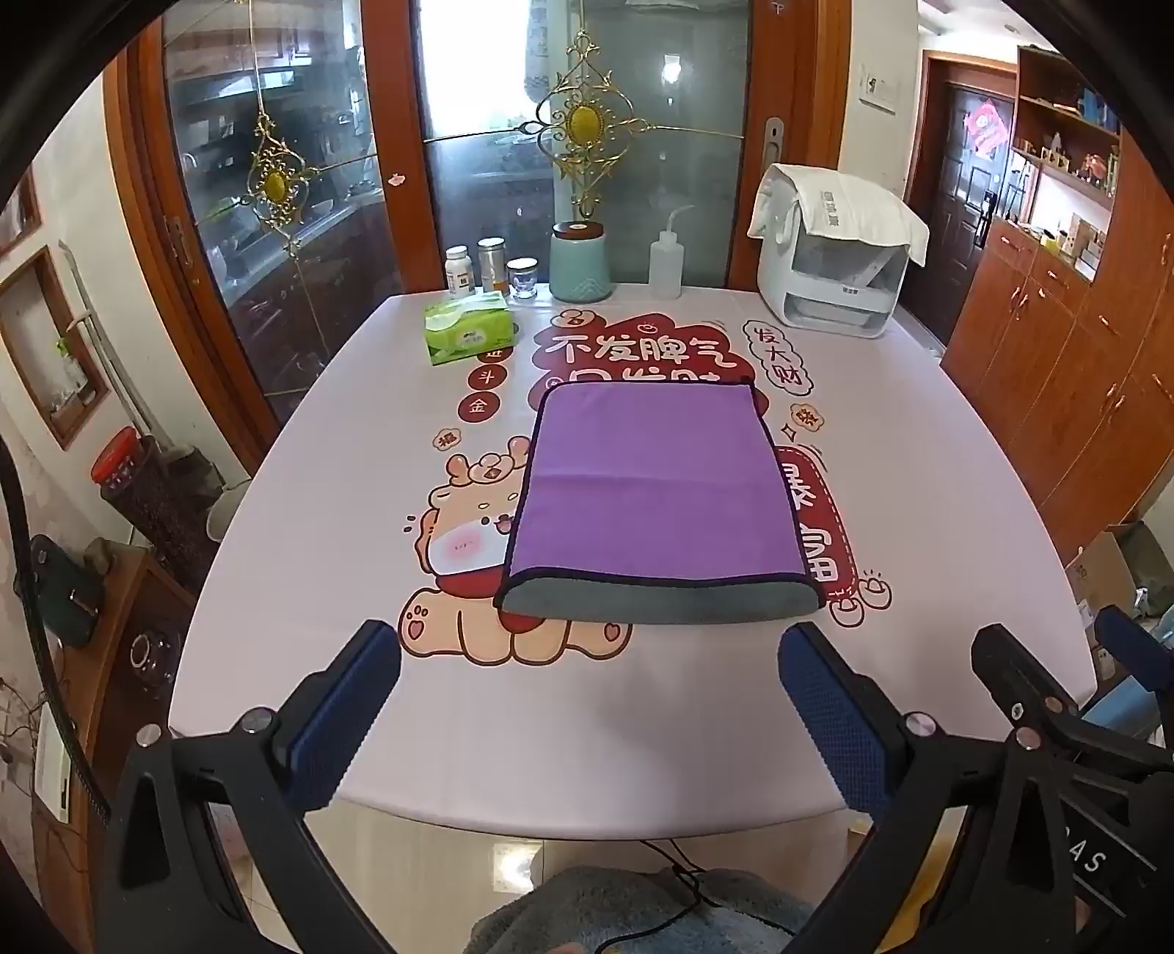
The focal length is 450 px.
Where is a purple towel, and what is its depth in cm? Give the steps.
Position in the image: (654, 508)
Opposite edges: (519, 500), (792, 504)
Apparent size = √((792 - 519)² + (504 - 500)²) = 273 px
Actual size ≈ 29.6 cm
Distance from the camera = focal length · actual size / apparent size = 450 · 29.6 / 273 = 48.8 cm
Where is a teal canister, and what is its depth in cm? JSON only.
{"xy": [580, 279], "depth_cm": 73.4}
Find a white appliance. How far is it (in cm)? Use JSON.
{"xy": [841, 240], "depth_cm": 58.8}
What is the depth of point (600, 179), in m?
0.706
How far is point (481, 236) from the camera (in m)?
0.792
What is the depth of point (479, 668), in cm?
35.6
